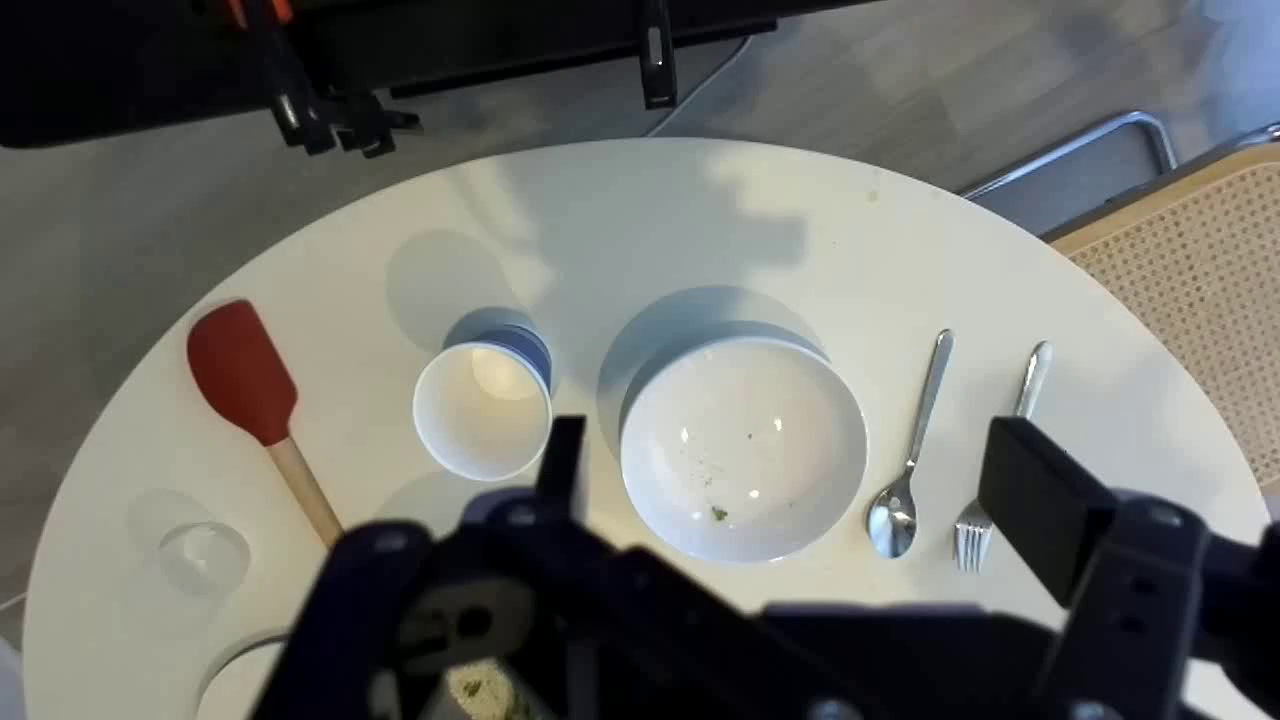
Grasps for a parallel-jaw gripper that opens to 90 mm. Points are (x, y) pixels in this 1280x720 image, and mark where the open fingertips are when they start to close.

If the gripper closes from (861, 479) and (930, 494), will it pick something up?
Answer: No

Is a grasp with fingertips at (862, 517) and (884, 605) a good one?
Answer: No

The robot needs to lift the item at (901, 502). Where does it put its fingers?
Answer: [[851, 520], [925, 506]]

